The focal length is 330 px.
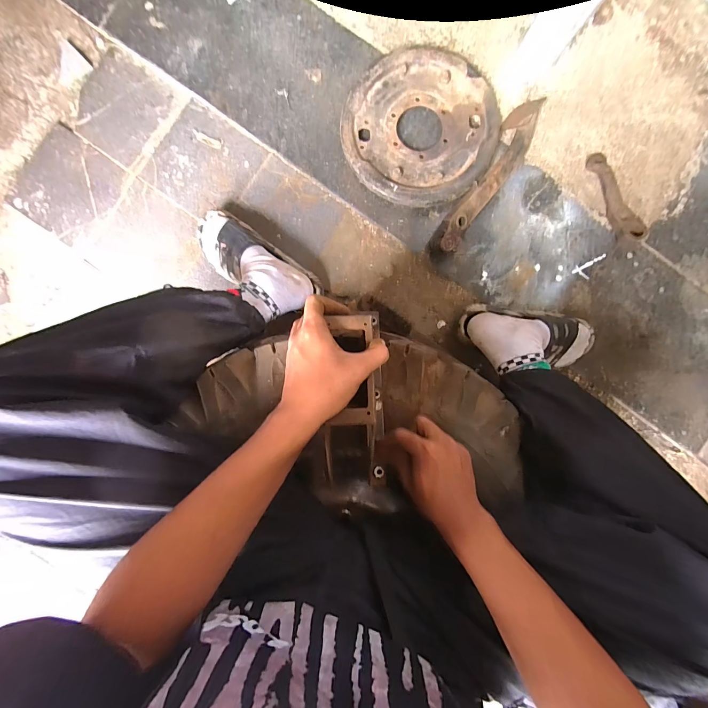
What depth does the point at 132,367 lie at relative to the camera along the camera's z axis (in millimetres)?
372

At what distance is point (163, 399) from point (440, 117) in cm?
67.7

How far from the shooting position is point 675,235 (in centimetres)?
65.1

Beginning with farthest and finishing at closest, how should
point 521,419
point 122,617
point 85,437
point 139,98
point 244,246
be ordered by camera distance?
point 139,98, point 244,246, point 521,419, point 85,437, point 122,617

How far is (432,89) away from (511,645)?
2.742 feet

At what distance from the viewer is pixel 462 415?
486 millimetres

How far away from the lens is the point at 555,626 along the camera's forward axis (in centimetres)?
30.1

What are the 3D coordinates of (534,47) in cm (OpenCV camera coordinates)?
(33.4, -56.7, 60.8)

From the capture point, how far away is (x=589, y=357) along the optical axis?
66.9cm

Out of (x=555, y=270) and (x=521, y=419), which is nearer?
(x=521, y=419)

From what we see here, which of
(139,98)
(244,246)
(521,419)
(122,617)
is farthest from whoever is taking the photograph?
(139,98)

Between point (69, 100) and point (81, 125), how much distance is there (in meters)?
0.052

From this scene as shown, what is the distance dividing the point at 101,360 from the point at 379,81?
0.660 meters

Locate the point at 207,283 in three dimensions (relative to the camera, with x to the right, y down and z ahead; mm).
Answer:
(-295, -142, 664)

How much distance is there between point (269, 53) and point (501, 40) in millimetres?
439

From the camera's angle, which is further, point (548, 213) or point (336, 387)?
point (548, 213)

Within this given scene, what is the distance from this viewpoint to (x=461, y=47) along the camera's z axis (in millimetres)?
633

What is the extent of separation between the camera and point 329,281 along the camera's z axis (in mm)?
665

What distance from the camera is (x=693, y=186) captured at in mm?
647

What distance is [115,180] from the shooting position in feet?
2.104

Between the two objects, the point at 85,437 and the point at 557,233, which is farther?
the point at 557,233

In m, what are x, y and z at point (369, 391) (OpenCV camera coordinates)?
(0.017, 0.039, 0.345)

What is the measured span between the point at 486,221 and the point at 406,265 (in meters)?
0.180
